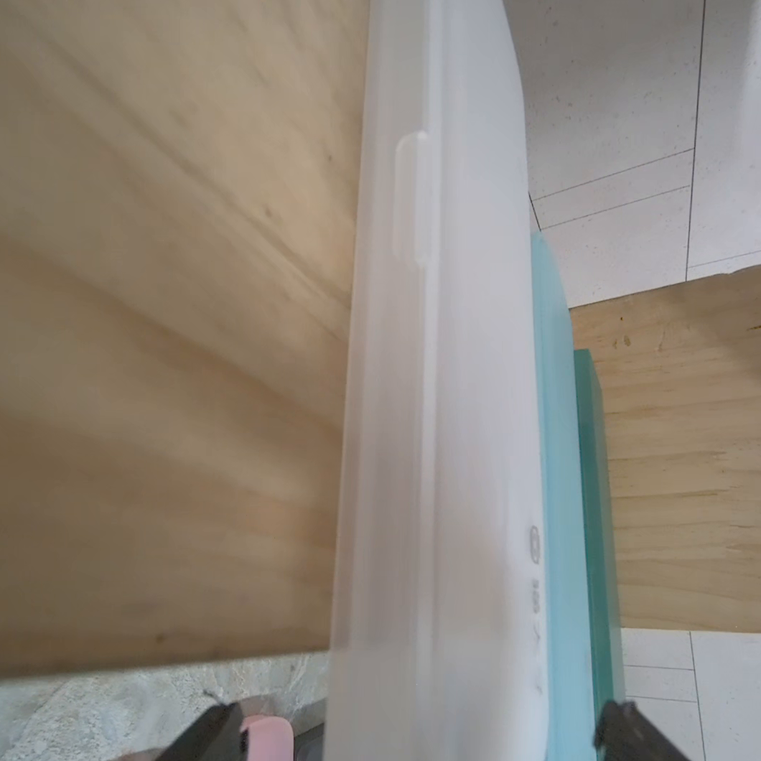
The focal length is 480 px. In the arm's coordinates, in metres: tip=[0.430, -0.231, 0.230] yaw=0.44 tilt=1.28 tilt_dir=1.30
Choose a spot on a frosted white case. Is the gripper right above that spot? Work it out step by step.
Frosted white case: at (441, 369)
Where the gripper would land: (425, 721)
Error right in the picture: about -0.026 m (measured in the arm's xy plane; from this camera angle, the point appears right of the landing spot)
Error up in the picture: about 0.057 m
Picture right, in the arm's axes = (cos(yaw), sin(yaw)) = (cos(0.44), sin(0.44)) = (0.905, 0.426)
Picture up, in the arm's axes = (-sin(yaw), cos(yaw)) = (-0.426, 0.905)
Move = error right * picture right + error up * picture up = -0.026 * (0.905, 0.426) + 0.057 * (-0.426, 0.905) = (-0.048, 0.041) m
Goal = tip + move = (0.430, -0.231) + (-0.048, 0.041) = (0.382, -0.190) m
Distance to move = sqrt((-0.048)^2 + 0.041^2) = 0.063 m
Lined up (within 0.02 m)? 0.063 >= 0.02, so no
